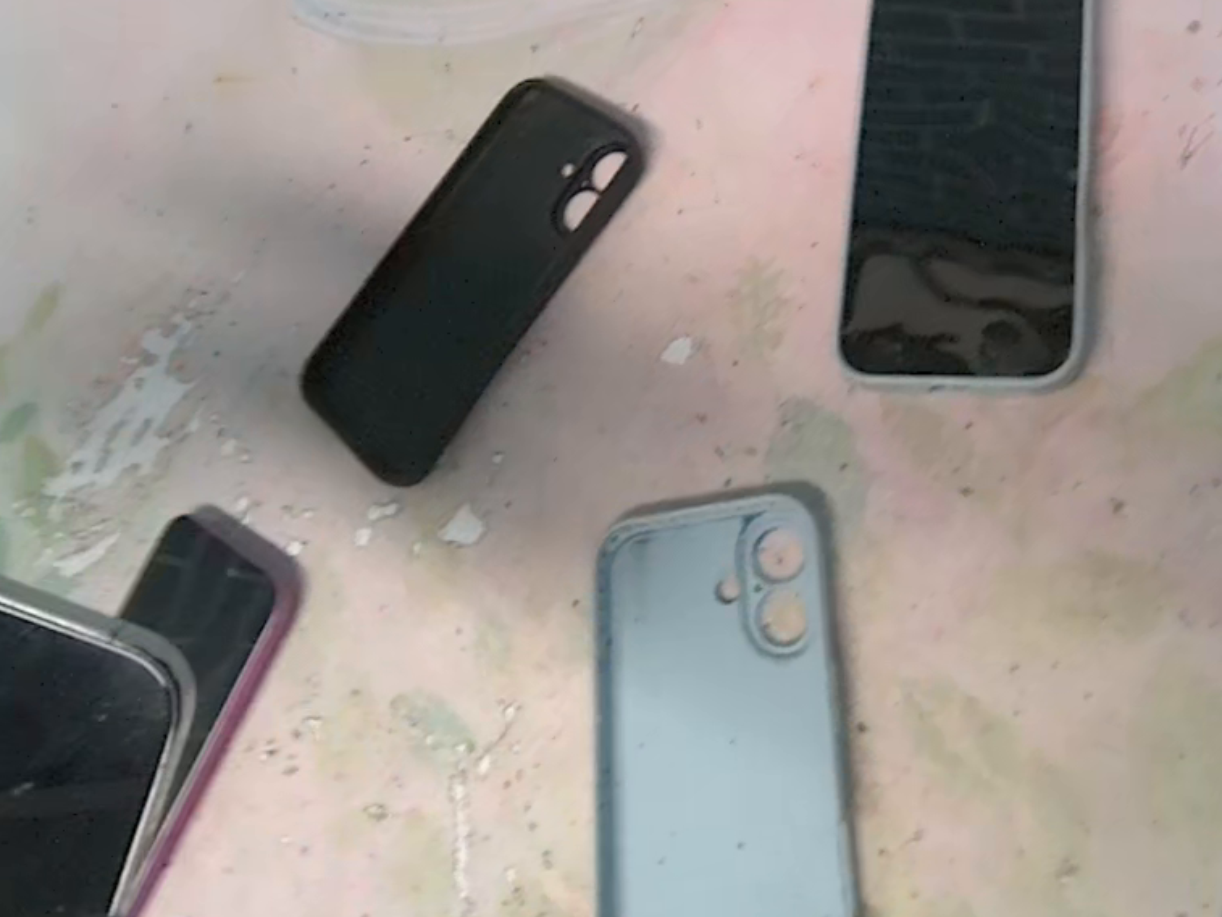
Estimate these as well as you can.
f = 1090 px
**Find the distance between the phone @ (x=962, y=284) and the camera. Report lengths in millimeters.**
334 millimeters.

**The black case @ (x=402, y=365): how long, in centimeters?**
15.5 centimeters.

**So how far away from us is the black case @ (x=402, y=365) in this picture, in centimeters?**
41.2 centimeters.

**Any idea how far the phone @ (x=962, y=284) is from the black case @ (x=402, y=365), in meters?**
0.207 meters.

